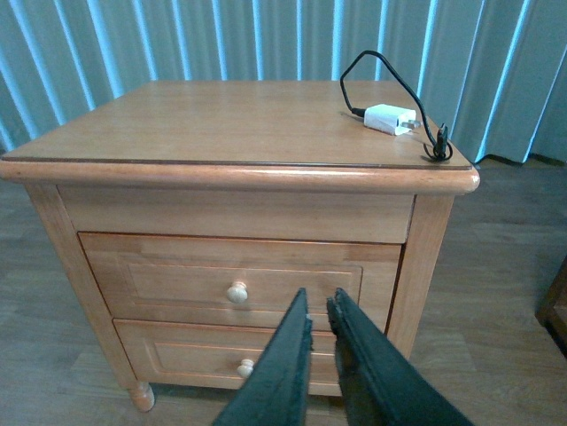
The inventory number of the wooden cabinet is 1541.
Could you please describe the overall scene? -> A light wooden cabinet with drawers stands on a greyish wooden floor before pale blue curtains. A small white device and a looping black cable lie towards the right of its top. The dark tips of a gripper extend into the view from below.
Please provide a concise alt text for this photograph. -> A white adapter with a black cable rests on top of a wooden cabinet in front of pale blue curtains.
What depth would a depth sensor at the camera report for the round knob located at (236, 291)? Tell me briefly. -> The camera is 41.0 centimeters from the round knob located at (236, 291).
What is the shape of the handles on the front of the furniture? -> Small and round
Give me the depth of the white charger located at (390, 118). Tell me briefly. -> Estimated at 39.3 centimeters.
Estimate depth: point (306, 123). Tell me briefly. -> Around 44.1 centimeters.
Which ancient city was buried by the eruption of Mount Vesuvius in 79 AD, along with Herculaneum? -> The ancient city of Pompeii was buried by that eruption.
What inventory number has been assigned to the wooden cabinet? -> The inventory number of the wooden cabinet is 1541.
